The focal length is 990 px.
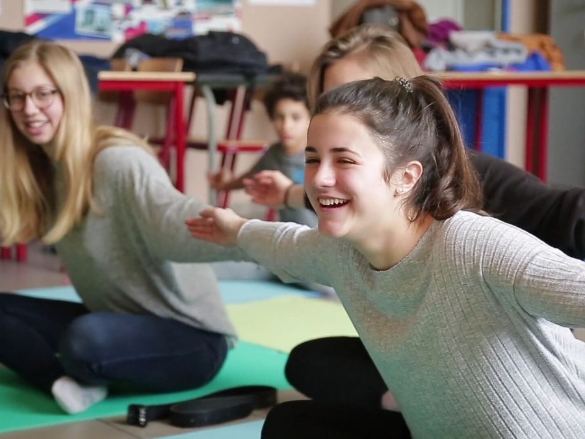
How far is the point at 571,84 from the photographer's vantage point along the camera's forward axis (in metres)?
5.47

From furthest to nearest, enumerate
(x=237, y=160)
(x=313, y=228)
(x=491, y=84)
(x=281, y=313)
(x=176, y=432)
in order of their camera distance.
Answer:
(x=237, y=160) → (x=491, y=84) → (x=281, y=313) → (x=176, y=432) → (x=313, y=228)

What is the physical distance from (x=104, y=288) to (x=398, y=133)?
1.24 meters

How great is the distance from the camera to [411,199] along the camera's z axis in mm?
1468

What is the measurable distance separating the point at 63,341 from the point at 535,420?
1272 mm

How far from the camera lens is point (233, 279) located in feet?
13.6

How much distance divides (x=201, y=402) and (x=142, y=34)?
3492 millimetres

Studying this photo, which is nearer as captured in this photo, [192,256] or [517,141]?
[192,256]

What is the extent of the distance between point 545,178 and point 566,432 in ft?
17.1

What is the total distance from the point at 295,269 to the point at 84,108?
3.02 feet

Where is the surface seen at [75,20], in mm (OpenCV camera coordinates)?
(-1253, -1146, 5721)

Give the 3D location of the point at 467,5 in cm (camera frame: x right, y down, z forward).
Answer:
(123, -150, 693)

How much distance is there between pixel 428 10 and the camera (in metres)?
6.80

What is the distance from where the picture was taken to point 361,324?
1562 mm

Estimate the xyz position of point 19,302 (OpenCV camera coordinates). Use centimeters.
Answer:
(-71, 22, 260)

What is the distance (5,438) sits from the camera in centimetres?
213

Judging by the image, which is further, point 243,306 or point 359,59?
point 243,306

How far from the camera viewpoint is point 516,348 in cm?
135

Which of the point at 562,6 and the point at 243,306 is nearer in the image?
the point at 243,306

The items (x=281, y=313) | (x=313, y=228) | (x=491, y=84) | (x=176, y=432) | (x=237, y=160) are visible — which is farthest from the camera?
(x=237, y=160)

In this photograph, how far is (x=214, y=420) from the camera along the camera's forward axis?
7.22 feet

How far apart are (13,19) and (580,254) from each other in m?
4.43

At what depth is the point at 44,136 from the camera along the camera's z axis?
7.90 ft
